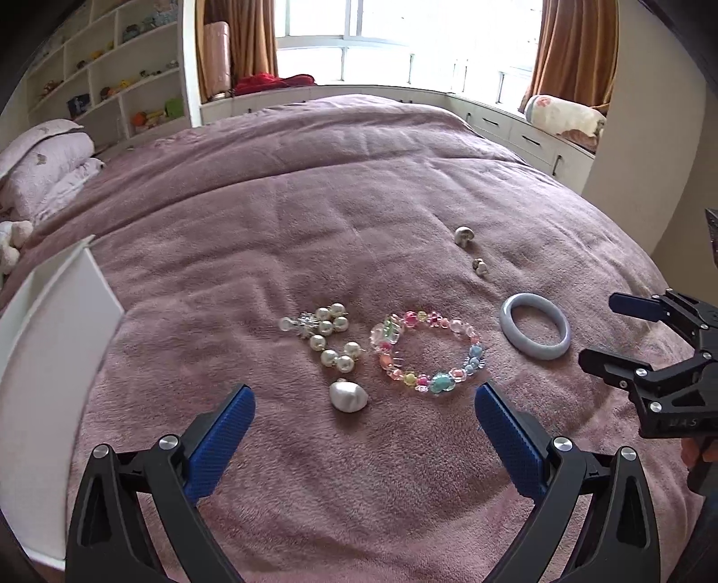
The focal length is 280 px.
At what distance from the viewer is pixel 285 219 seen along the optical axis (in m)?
0.30

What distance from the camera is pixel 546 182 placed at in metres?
0.46

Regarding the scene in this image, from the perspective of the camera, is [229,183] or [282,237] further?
[229,183]

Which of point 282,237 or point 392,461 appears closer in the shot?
point 392,461

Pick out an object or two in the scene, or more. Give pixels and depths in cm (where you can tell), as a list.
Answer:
- pale blue-grey bangle (535,325)
- colourful bead bracelet (426,352)
- large pearl drop (348,396): 15.8 cm
- white open tray (50,332)
- pearl strand (326,327)

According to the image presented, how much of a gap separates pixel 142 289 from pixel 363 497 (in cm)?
29.1

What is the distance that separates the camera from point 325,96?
1.39m

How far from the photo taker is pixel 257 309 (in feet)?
0.69

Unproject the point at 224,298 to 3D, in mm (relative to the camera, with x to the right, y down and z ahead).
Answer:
(-119, -9, 218)

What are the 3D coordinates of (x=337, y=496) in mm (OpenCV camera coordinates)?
(-13, 101, 123)

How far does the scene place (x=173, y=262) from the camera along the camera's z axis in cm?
25.7

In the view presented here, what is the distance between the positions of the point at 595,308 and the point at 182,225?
19.89 inches

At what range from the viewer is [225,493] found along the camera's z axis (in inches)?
4.60

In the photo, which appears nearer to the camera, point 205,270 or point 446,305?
point 446,305

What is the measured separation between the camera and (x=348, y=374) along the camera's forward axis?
0.18 meters

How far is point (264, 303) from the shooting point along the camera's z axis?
0.22m

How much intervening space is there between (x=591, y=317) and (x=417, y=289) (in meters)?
0.19

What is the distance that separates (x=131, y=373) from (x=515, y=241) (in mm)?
411
